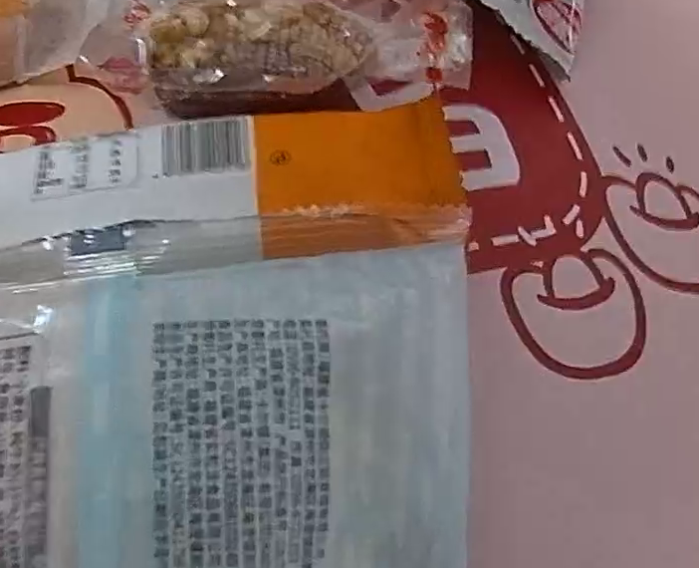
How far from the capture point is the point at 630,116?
17.0cm

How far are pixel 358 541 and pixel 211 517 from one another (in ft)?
0.080

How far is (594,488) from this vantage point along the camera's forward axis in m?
0.125

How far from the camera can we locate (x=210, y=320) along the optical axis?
3.86 inches

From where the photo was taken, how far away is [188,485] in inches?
3.42

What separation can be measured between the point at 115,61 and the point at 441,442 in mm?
140

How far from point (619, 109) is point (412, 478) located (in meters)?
0.137

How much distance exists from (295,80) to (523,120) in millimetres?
66

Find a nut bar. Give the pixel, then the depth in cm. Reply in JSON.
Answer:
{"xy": [256, 40], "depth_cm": 13.3}

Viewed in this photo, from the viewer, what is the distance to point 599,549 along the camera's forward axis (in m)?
0.119

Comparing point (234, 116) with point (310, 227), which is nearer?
point (310, 227)

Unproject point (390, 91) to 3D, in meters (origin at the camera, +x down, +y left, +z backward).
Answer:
(-0.053, -0.013, -0.163)

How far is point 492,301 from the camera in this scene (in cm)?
13.9

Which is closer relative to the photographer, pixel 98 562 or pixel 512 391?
pixel 98 562

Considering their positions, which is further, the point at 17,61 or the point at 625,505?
the point at 17,61

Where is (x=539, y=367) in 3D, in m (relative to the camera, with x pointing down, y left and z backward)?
(0.016, -0.044, -0.134)

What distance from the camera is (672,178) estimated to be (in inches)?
6.41

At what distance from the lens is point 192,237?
0.117 metres
